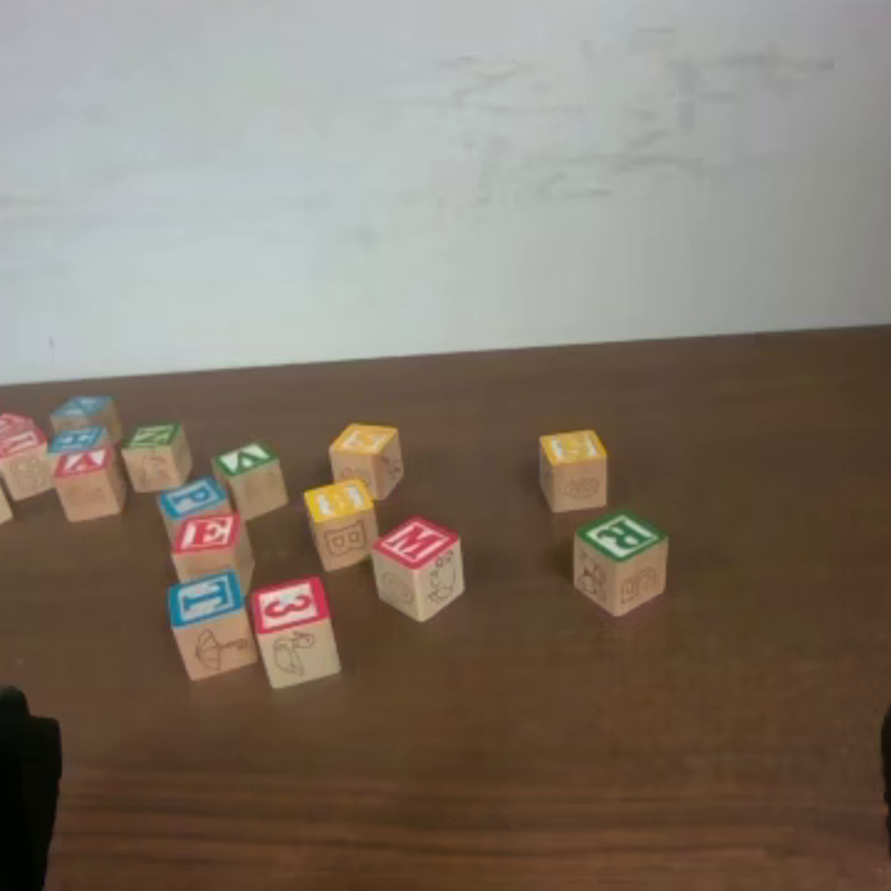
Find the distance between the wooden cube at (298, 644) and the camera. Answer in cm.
33.0

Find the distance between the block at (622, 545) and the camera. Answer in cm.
34.7

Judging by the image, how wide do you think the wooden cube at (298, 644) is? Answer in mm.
30

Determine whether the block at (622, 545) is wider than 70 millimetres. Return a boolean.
False

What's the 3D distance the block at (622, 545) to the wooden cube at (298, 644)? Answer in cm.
14.4

